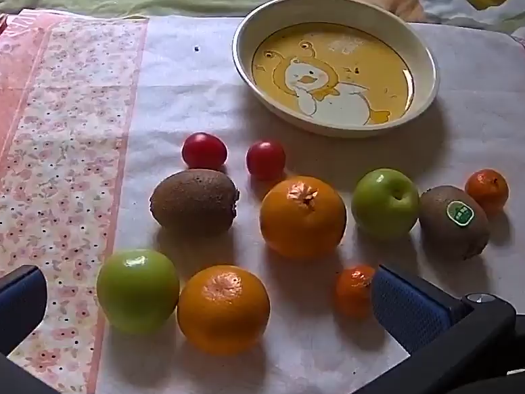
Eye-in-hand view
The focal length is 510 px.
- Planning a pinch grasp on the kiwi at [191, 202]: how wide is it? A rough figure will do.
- Roughly 6 centimetres
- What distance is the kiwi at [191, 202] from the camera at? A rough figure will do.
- Roughly 35 centimetres
